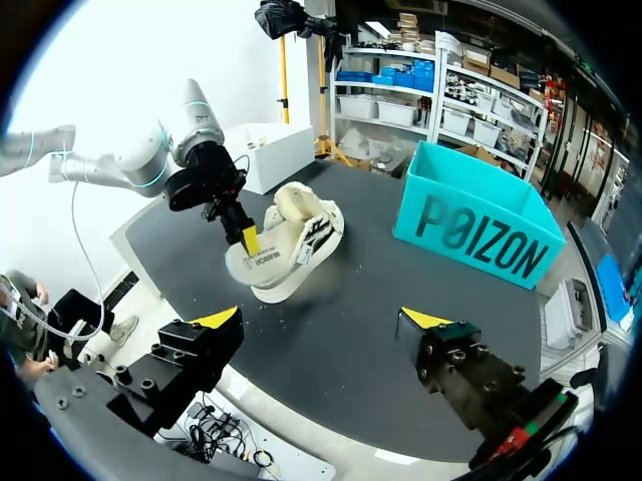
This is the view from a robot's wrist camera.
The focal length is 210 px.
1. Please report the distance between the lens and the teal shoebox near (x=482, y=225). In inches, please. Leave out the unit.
12.4
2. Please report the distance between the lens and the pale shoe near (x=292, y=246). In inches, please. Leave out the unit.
13.4
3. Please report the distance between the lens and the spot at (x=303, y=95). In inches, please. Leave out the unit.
79.0
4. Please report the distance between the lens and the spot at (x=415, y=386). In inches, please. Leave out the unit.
8.8
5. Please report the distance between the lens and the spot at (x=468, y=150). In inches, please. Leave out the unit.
55.2
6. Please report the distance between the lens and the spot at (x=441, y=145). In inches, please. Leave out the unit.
72.8
